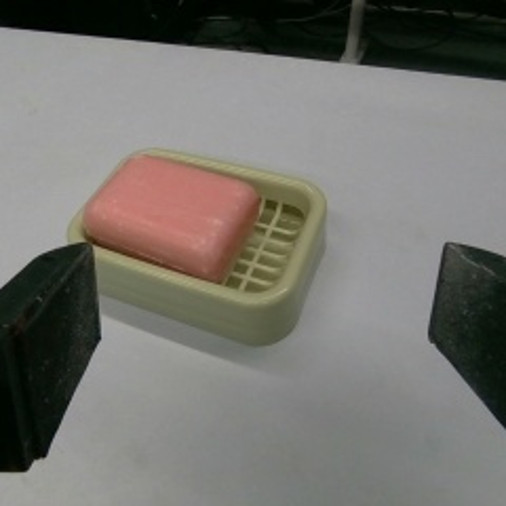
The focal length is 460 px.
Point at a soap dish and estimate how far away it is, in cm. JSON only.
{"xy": [247, 308], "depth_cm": 20.0}
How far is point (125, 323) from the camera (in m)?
0.233
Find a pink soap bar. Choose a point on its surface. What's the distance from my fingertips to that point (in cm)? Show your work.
Where the fingertips would meet: pixel (263, 279), depth ≈ 11.2 cm
Pink soap bar: pixel (169, 213), depth ≈ 21.8 cm
Ahead = object depth - fingertip depth = 21.8 - 11.2 = 10.6 cm
Right of the fingertips ≈ -3.6 cm
Down from the fingertips ≈ -2.5 cm
Total distance = sqrt(ahead^2 + right^2 + down^2) = sqrt(10.6^2 + (-3.6)^2 + (-2.5)^2) = 11.5 cm
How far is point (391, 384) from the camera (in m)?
0.202
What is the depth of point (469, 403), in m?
0.194
